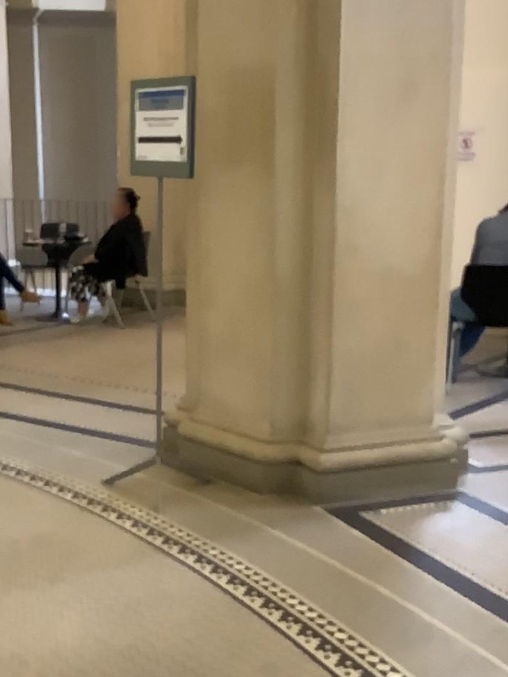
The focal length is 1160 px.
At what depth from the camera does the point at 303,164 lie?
5.07 meters

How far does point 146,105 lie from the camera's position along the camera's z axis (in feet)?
16.3

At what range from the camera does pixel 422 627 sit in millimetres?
3765

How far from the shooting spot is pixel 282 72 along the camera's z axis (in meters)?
5.10

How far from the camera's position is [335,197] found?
4940mm

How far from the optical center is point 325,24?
496 centimetres

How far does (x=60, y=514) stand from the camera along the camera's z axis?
4.80m

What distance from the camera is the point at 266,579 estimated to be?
4169 millimetres
